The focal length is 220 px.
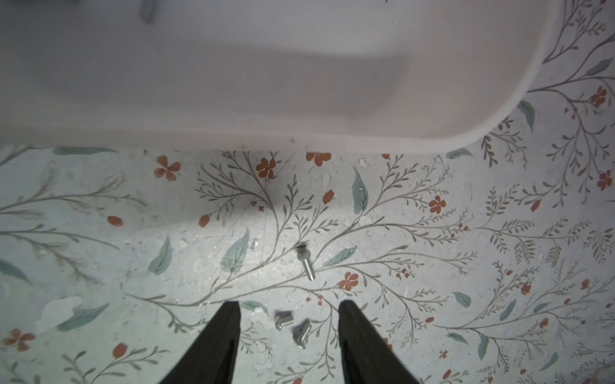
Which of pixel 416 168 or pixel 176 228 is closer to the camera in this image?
pixel 176 228

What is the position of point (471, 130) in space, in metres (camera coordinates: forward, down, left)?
(0.095, -0.025, -0.079)

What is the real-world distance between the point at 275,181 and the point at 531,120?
0.197m

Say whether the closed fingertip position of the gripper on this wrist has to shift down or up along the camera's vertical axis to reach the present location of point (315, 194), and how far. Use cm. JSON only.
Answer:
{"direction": "up", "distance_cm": 4.8}

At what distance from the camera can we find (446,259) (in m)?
0.175

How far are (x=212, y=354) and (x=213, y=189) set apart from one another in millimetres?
84

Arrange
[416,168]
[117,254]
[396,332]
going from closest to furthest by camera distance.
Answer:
[117,254]
[416,168]
[396,332]

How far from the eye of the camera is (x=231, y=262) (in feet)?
0.465

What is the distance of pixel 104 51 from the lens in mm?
105

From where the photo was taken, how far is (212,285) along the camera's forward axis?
142 mm

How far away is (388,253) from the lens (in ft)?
0.535

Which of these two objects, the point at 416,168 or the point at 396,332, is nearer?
the point at 416,168

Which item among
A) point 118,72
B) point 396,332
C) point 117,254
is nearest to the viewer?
point 118,72

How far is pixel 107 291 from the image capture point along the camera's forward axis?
0.131m

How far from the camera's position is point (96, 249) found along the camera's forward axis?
126mm

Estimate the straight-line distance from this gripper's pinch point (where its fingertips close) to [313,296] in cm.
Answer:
6.8

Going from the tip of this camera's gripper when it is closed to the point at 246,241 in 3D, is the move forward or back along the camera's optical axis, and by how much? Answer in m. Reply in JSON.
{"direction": "forward", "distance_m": 0.046}

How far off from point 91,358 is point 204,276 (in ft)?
0.283

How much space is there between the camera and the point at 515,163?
0.168 meters

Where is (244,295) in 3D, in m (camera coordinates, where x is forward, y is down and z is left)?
(0.146, 0.066, 0.033)

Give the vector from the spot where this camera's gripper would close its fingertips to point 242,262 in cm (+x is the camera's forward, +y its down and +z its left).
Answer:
(4.8, -0.6, 3.4)

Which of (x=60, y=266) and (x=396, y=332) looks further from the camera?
(x=396, y=332)

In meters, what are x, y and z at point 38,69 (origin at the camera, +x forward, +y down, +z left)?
(0.101, -0.054, 0.119)

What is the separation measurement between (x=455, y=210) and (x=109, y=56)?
236 mm

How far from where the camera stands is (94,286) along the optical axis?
0.424ft

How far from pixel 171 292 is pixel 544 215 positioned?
29.8 cm

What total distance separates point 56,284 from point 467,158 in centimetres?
27.8
